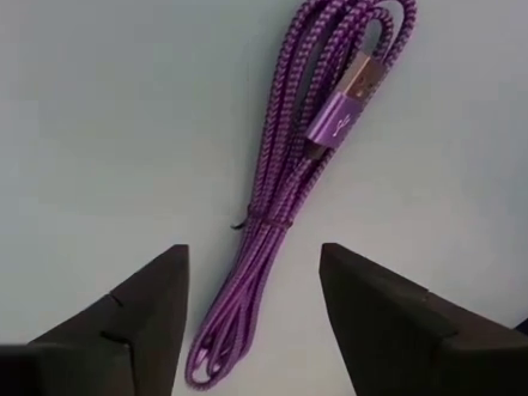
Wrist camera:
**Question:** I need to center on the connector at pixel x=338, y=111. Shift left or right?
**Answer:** right

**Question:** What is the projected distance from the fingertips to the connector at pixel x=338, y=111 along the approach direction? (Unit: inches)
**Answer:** 1.0 inches

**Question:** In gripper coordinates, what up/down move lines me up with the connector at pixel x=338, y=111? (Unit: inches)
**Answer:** 1.5 inches up

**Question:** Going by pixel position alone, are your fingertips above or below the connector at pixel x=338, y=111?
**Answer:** below

